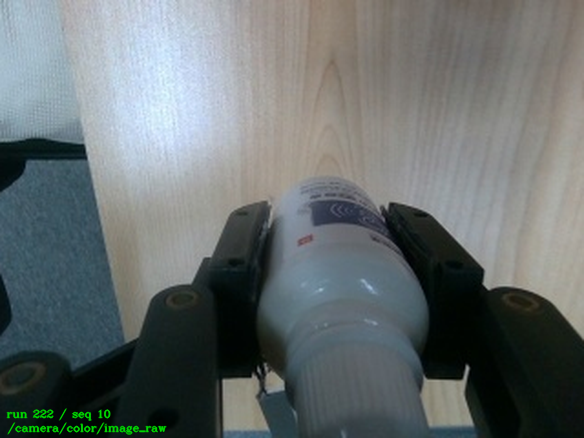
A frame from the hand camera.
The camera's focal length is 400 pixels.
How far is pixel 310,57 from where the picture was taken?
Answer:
about 18.9 cm
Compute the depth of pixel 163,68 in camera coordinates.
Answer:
about 19.0 cm
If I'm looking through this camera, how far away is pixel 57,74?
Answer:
about 22.2 cm
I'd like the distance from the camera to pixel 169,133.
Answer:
about 20.2 cm
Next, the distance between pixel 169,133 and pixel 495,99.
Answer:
about 16.6 cm
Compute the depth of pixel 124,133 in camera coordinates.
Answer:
about 20.1 cm
